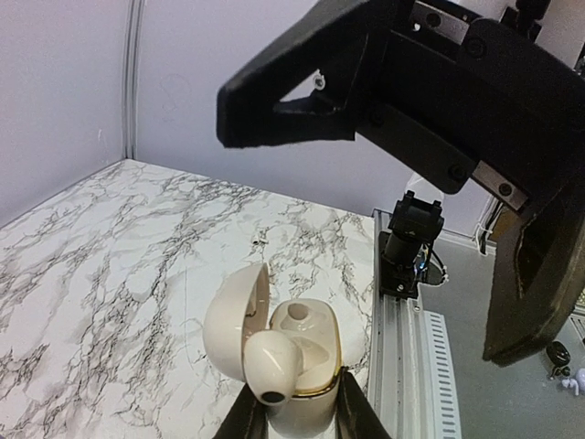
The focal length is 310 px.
<question>Could you check if the point at (450, 305) is closer to the camera than 300 millimetres? Write 1 for yes and 0 for no.</question>
<answer>0</answer>
<question>depth of the point at (438, 112)
Measure in mm. Tell me briefly.</question>
<answer>Maybe 104 millimetres.</answer>
<question>Camera-to-point at (76, 87) range in mm? Tell me briefly.</question>
<answer>Close to 551 millimetres.</answer>
